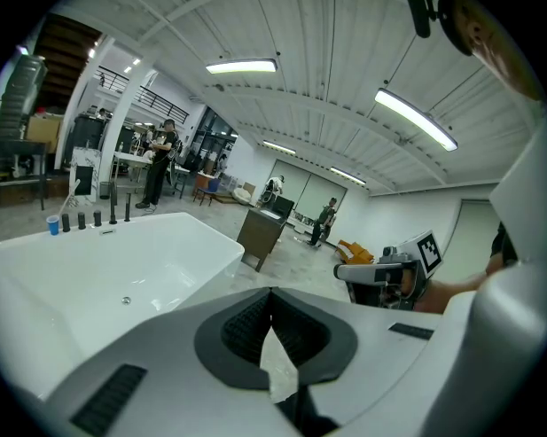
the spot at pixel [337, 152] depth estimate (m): 3.34
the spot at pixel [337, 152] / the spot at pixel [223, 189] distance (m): 4.34
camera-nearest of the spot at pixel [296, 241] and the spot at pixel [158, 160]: spot at pixel [158, 160]
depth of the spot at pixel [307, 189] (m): 4.83
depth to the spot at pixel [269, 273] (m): 1.81
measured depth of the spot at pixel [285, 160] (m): 4.74
